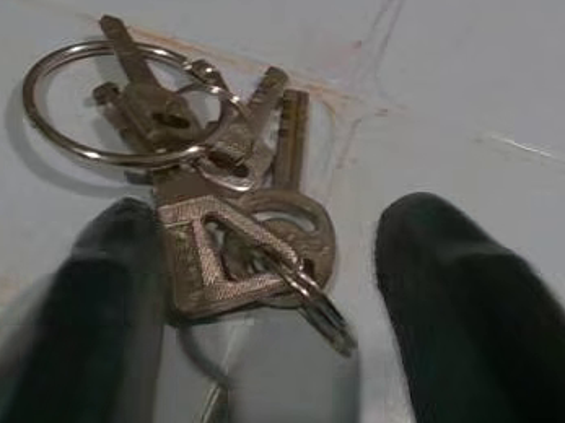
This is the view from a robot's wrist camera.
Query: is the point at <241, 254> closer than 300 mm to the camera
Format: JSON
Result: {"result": true}
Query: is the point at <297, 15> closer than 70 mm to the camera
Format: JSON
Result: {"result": false}
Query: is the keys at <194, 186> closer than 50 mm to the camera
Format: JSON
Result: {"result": false}
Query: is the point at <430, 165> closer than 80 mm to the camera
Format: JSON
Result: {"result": false}
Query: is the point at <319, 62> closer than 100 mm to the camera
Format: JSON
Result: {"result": false}
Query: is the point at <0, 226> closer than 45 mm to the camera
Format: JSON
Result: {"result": false}
